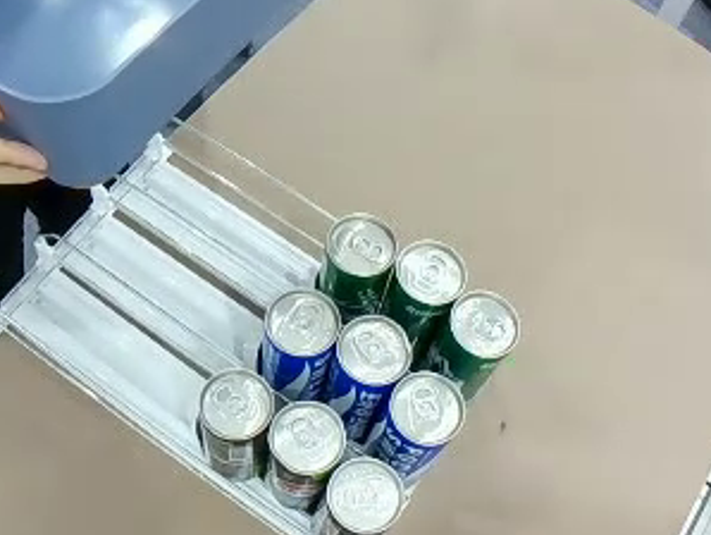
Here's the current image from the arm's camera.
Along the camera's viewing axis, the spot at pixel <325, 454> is 558 mm out.
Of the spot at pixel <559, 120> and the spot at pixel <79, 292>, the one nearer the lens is the spot at pixel <79, 292>.
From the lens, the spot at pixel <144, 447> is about 665 mm away.
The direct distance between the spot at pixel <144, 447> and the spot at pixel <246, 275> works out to 175 mm.
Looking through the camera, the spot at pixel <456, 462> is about 697 mm away.
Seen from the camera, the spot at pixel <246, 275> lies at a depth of 744 mm.
